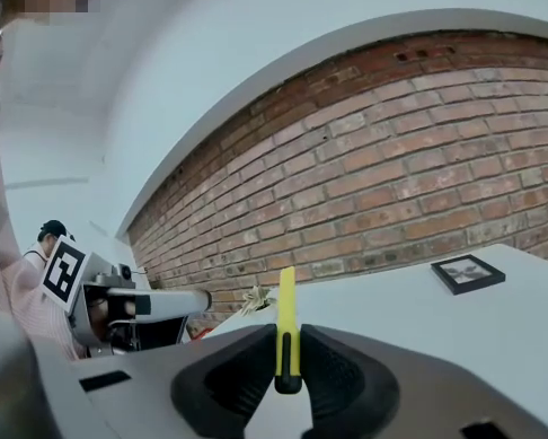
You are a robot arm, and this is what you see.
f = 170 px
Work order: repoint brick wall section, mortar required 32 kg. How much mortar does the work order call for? The work order calls for 32 kg of mortar.
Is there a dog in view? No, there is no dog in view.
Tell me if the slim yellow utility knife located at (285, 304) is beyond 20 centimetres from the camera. no
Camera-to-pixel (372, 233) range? 43.7 centimetres
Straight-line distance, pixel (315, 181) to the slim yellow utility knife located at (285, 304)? 46.6 centimetres
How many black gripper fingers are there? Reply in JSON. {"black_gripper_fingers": 2}
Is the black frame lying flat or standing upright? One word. Flat
